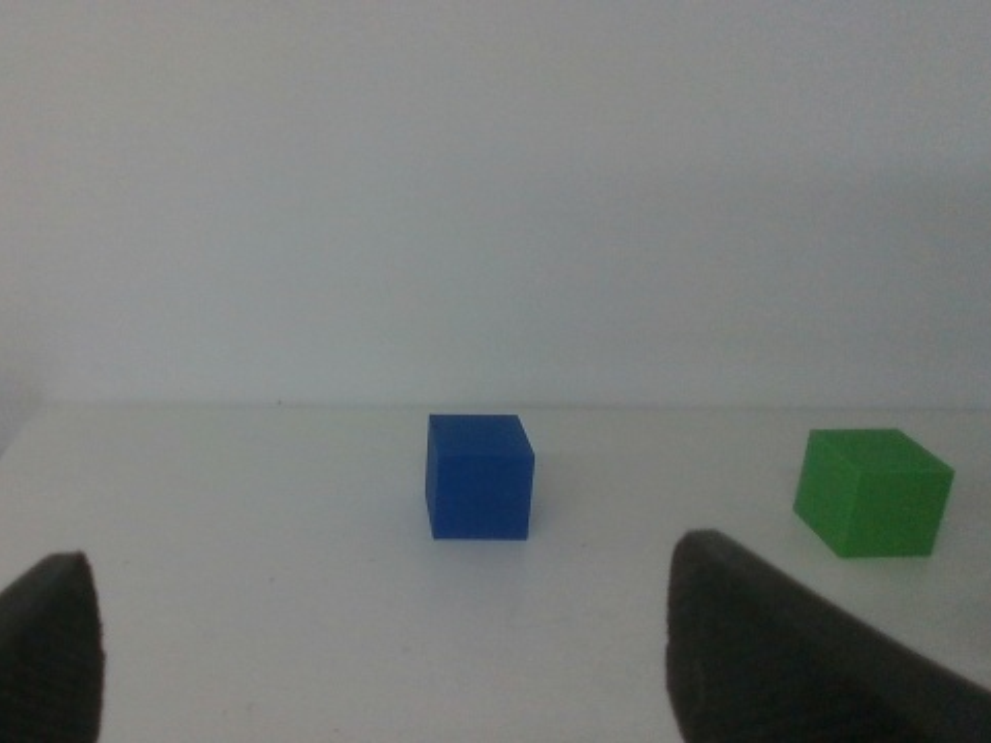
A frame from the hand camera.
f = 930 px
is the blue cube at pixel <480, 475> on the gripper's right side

yes

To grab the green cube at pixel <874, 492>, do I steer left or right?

right

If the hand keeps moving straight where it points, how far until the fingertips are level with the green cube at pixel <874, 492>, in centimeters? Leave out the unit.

31.1

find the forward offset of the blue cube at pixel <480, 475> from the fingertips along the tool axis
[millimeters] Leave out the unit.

329

